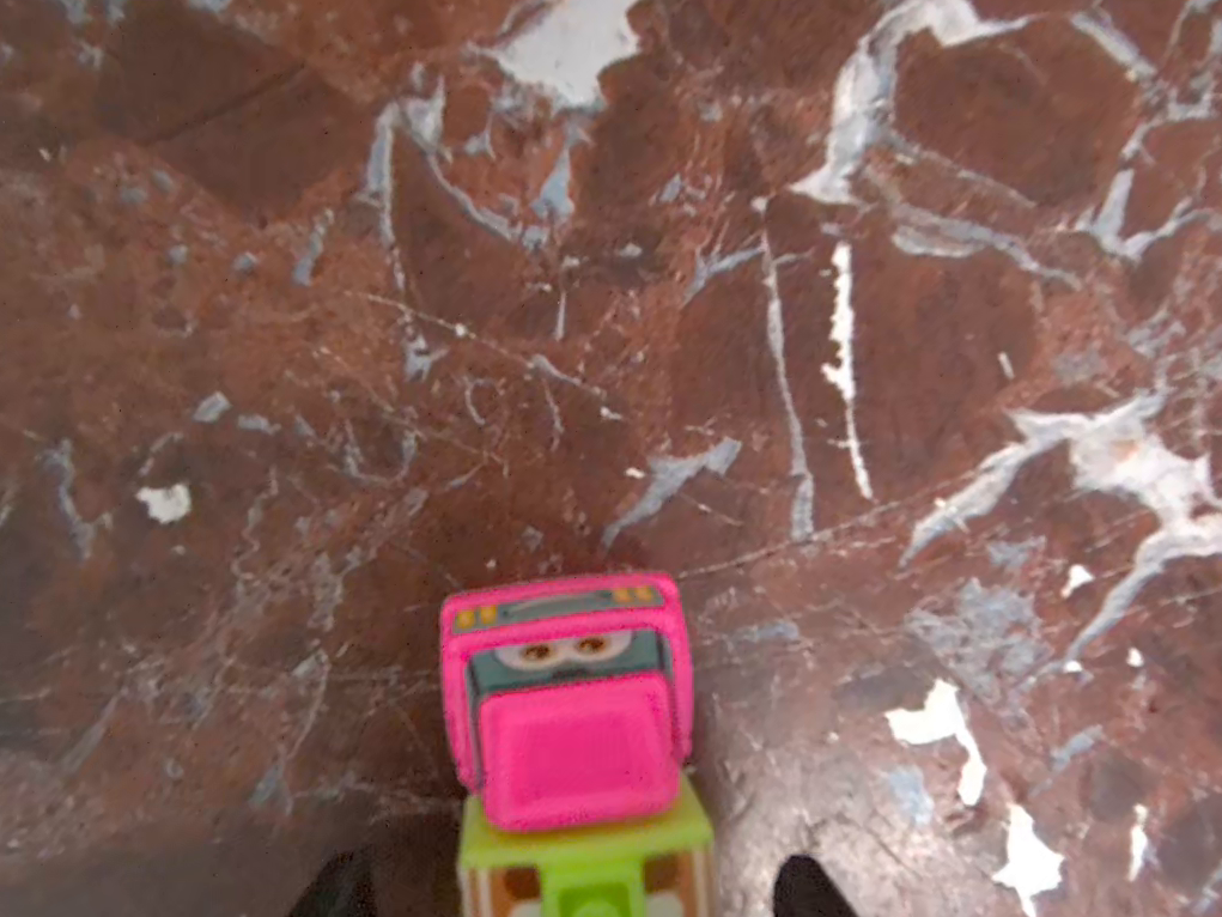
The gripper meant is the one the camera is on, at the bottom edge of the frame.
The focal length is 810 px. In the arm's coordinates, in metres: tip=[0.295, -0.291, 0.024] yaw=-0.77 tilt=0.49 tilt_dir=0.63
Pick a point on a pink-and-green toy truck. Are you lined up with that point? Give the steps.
Pink-and-green toy truck: pixel (570, 716)
Going straight down, the gripper lands at: (575, 914)
Error right in the picture ~ -0.001 m
Error up in the picture ~ 0.025 m
Picture right, in the arm's axes = (cos(yaw), sin(yaw)) = (cos(-0.77), sin(-0.77)) = (0.718, -0.696)
Picture up, in the arm's axes = (-sin(yaw), cos(yaw)) = (0.696, 0.718)
Move = error right * picture right + error up * picture up = -0.001 * (0.718, -0.696) + 0.025 * (0.696, 0.718) = (0.017, 0.019) m
Target = tip + move = (0.295, -0.291) + (0.017, 0.019) = (0.312, -0.272) m
Length of the move = sqrt(0.017**2 + 0.019**2) = 0.025 m
Lined up (within 0.02 m)? 0.025 >= 0.02, so no
